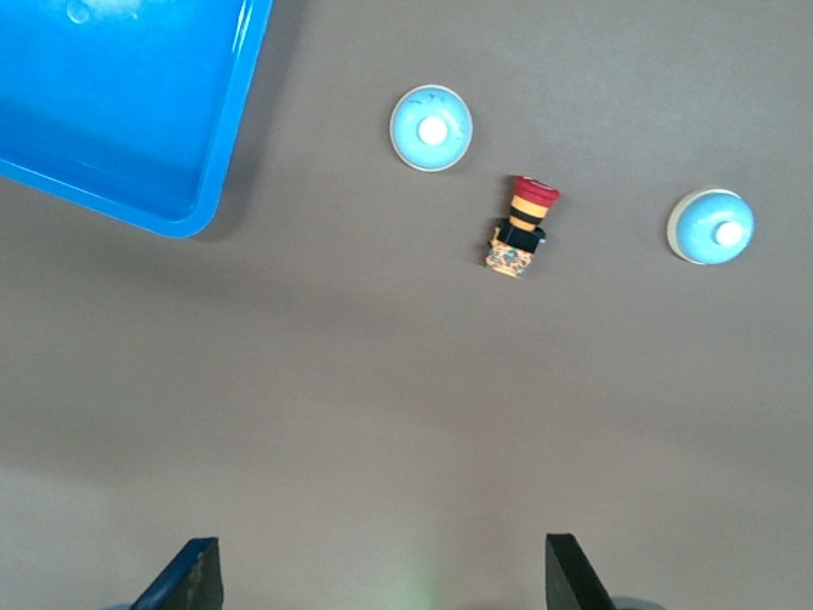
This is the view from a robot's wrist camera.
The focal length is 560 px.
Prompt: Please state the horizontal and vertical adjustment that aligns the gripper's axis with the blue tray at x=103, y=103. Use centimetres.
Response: left 23 centimeters, then up 22 centimeters

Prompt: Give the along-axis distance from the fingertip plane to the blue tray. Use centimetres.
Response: ~29 centimeters

